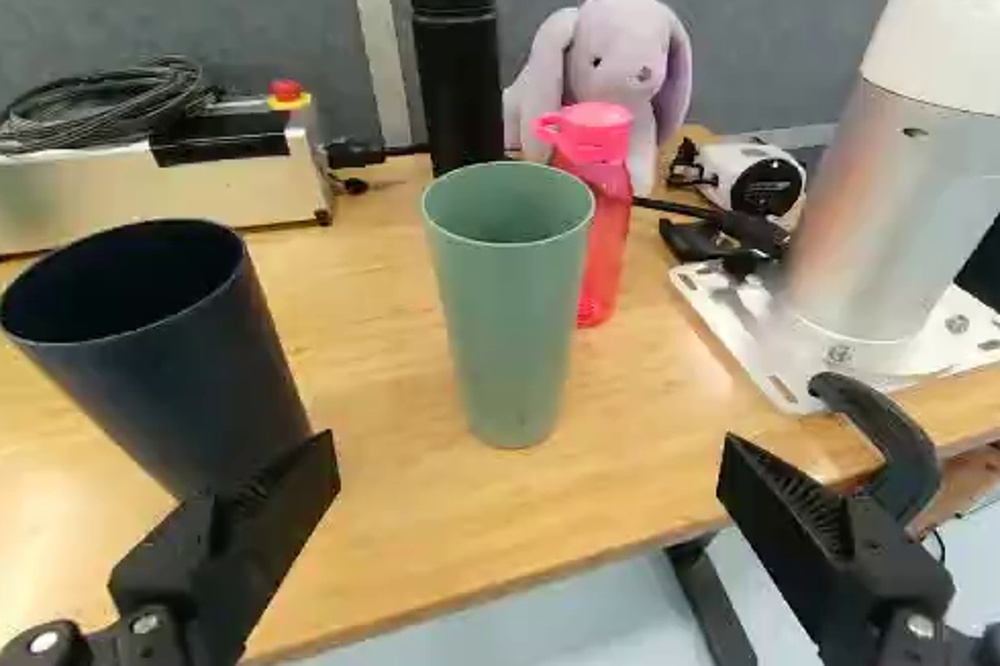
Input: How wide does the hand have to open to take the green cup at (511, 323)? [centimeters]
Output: About 7.2 cm across.
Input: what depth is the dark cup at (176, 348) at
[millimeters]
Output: Maybe 181 mm.
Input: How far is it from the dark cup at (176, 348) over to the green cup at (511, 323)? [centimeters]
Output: Best guess: 13.9 cm.
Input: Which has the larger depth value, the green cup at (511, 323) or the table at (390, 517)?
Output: The table is further away.
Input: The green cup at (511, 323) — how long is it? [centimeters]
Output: around 17.4 cm
